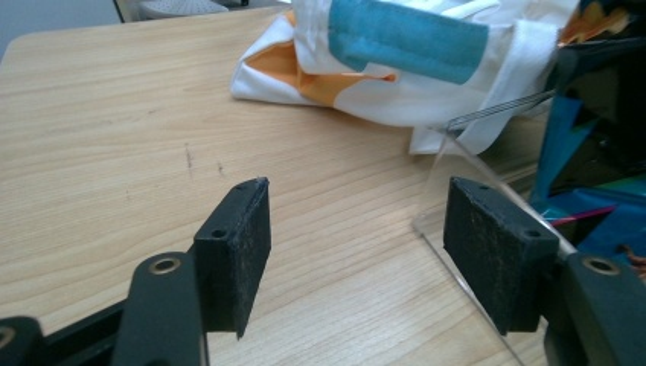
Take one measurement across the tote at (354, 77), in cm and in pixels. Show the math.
True span ~ 23.5 cm
Edge pixels: (233, 77), (546, 77)
Span in pixels = 546 - 233 = 313 px
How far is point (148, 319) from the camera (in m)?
0.053
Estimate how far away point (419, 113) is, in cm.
23.6
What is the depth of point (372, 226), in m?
0.217
